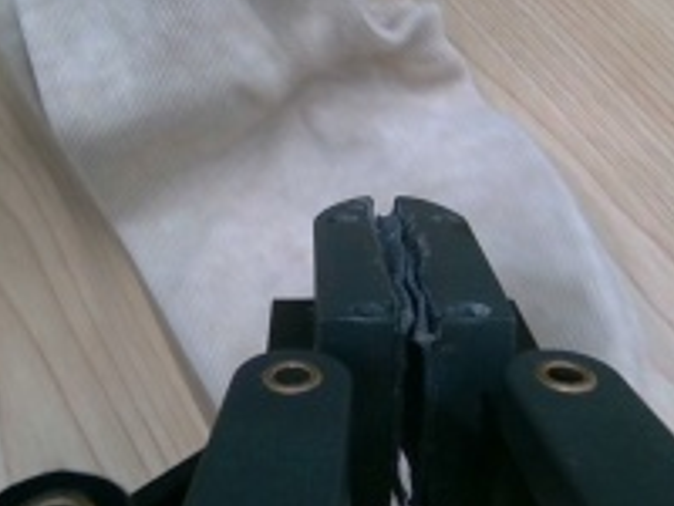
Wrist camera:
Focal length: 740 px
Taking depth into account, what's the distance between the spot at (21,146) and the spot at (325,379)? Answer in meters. 0.143 meters
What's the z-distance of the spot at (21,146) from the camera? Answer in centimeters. 18.2 centimeters
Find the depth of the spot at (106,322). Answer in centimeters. 15.8 centimeters
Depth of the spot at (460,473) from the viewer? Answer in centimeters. 7.7 centimeters
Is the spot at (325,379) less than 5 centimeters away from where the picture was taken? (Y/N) N
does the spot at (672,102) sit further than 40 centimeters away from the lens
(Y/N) N
